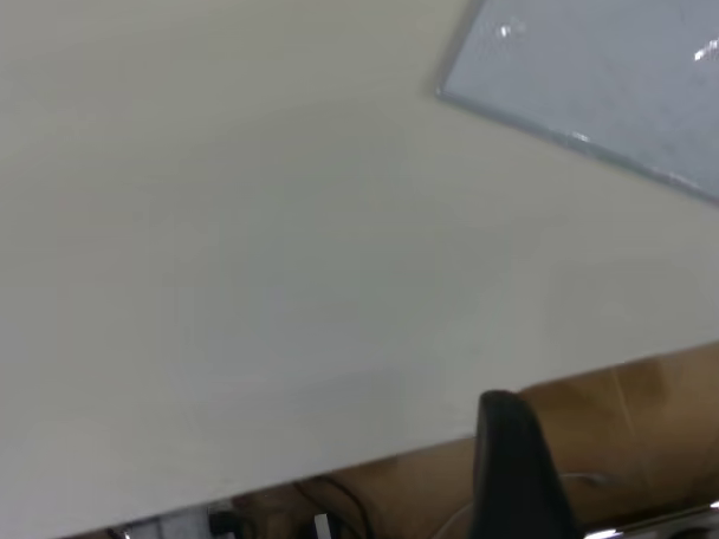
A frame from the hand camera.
<question>How far is pixel (279, 239) from me, looking through this camera? Report lengths in centimeters. Roughly is fine. Leave out the unit.</question>
<answer>54</answer>
<question>How far is pixel (504, 388) from me, looking through this camera? Report lengths in centimeters. Roughly is fine. Leave out the unit.</question>
<answer>51</answer>
<question>How far is pixel (134, 329) from me, looking through this camera? Report lengths in centimeters. Roughly is fine. Leave out the unit.</question>
<answer>53</answer>
<question>How far is pixel (121, 336) from me, looking through this camera? Report lengths in centimeters. Roughly is fine. Leave out the unit.</question>
<answer>53</answer>
<question>How far is pixel (383, 182) from me, looking through this camera? Report lengths in centimeters. Roughly is fine. Leave out the unit.</question>
<answer>55</answer>
<question>How far is pixel (206, 97) from me, looking through this camera? Report lengths in centimeters. Roughly is fine. Leave out the unit.</question>
<answer>57</answer>
